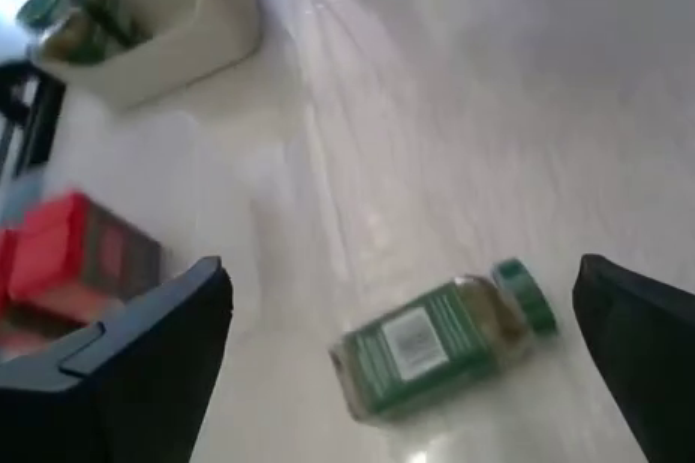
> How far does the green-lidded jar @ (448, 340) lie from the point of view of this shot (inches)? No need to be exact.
9
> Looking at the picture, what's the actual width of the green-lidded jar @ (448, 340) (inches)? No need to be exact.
2
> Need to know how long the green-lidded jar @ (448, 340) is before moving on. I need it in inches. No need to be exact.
4
